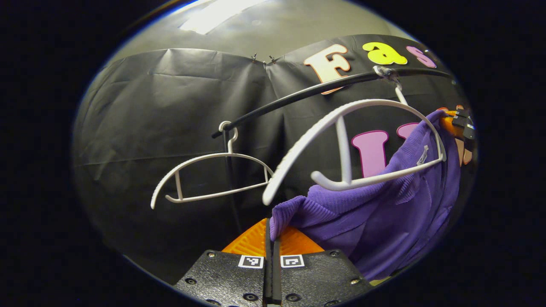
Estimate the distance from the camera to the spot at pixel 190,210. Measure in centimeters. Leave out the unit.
31.9

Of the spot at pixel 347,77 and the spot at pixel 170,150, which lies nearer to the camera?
spot at pixel 347,77

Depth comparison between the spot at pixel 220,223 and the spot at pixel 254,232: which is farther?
spot at pixel 220,223

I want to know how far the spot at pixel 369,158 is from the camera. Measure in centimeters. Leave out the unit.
41.5

